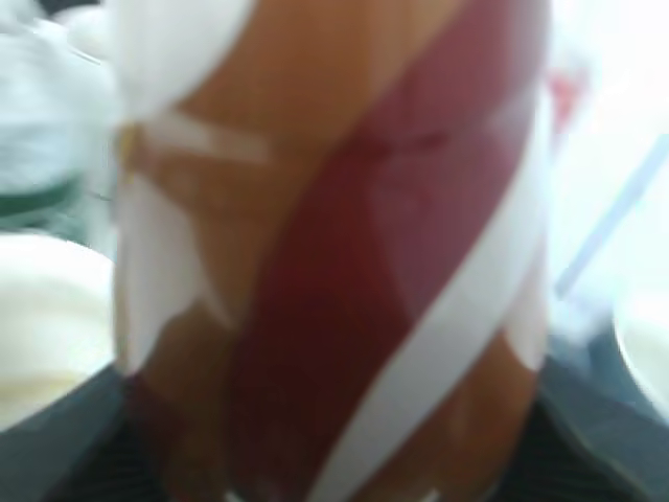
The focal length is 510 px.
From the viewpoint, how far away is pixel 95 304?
18.5 cm

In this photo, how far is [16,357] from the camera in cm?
19.3

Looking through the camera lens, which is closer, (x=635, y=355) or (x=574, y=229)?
(x=635, y=355)

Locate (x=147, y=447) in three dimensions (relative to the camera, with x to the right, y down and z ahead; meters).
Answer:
(-0.027, 0.031, 0.074)

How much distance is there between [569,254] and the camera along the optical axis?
33.1cm

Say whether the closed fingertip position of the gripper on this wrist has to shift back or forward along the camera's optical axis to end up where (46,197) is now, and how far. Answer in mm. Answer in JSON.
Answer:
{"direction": "forward", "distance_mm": 93}

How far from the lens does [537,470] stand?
0.232 feet

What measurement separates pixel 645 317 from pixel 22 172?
27.3 cm

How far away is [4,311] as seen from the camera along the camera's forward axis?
0.614 ft

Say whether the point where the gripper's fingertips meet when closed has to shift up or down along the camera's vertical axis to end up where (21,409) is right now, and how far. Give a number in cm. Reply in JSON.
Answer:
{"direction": "down", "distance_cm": 3.7}

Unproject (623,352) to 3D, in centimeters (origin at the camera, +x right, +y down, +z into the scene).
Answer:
(11.1, 4.7, 20.1)

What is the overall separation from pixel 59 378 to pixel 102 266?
0.178ft

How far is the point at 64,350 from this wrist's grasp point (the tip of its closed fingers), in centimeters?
12.9

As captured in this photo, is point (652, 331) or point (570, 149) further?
point (570, 149)

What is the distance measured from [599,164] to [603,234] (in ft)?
0.157

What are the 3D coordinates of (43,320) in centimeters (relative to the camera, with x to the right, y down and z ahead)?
(-11.0, 3.3, 19.5)

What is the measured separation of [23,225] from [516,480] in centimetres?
20.5

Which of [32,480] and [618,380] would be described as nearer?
[32,480]

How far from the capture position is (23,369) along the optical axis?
0.633 feet

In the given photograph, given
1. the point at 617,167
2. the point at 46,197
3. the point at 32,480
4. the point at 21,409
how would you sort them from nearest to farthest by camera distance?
the point at 32,480
the point at 21,409
the point at 46,197
the point at 617,167

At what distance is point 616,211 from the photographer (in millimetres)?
319

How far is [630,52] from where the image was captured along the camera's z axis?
0.275m

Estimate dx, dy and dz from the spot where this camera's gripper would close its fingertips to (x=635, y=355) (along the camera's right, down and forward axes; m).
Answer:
(0.136, 0.030, 0.114)

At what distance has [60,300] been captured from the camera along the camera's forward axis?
191mm

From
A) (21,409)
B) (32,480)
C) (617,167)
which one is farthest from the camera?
(617,167)

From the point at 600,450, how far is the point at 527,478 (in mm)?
14

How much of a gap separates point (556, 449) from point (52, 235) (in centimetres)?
21.5
